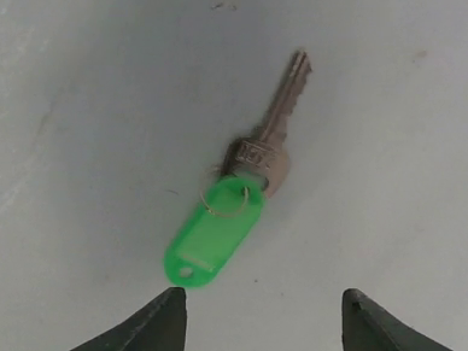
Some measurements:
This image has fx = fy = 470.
Left or right: where is the green key at (221,221) relative to the jaws?
left
How much reach is still needed along the approach axis to get level with the green key at (221,221), in cm?
3.3 centimeters
